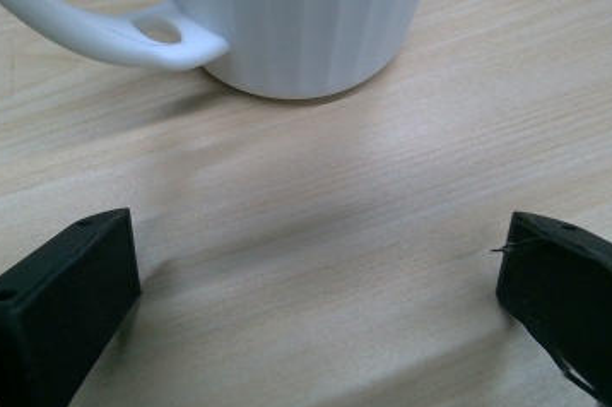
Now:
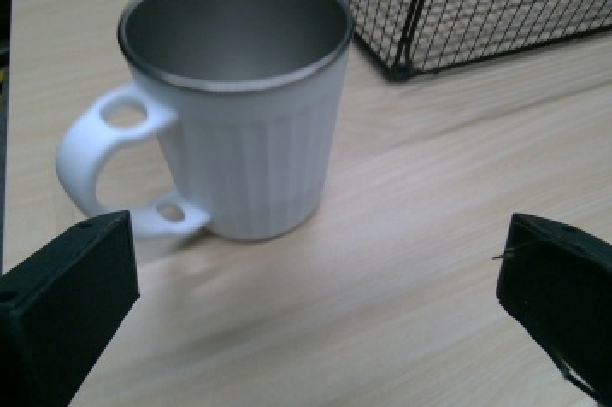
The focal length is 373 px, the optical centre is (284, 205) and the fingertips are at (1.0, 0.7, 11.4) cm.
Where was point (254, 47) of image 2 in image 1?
out of view
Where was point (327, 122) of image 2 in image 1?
out of view
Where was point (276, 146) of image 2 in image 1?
out of view
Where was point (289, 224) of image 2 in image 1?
[356, 79]
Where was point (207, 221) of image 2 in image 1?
[222, 51]
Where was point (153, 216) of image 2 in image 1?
[125, 29]
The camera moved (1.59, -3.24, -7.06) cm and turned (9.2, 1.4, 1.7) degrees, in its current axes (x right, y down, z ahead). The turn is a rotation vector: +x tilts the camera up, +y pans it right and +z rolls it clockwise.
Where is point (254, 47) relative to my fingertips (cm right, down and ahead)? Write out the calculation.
Match in image 1: out of view, so can't triangulate
Estimated depth ≈ 16.5 cm
Right of the camera = (x - centre x) * depth / focal length = (254 - 284) * 16.5 / 373 = -1.3 cm
Down from the camera = (y - centre y) * depth / focal length = (47 - 205) * 16.5 / 373 = -7.0 cm
From the fingertips = (right, down, depth) - fingertips = (-1.3, -7.0, 16.5) - (1.0, 0.7, 11.4) = (-2.3, -7.7, 5.1) cm
Between the fingers? no
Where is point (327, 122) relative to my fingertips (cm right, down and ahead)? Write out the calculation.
Match in image 1: out of view, so can't triangulate
Estimated depth ≈ 14.8 cm
Right of the camera = (x - centre x) * depth / focal length = (327 - 284) * 14.8 / 373 = 1.7 cm
Down from the camera = (y - centre y) * depth / focal length = (122 - 205) * 14.8 / 373 = -3.3 cm
From the fingertips = (right, down, depth) - fingertips = (1.7, -3.3, 14.8) - (1.0, 0.7, 11.4) = (0.7, -4.0, 3.4) cm
Between the fingers? no
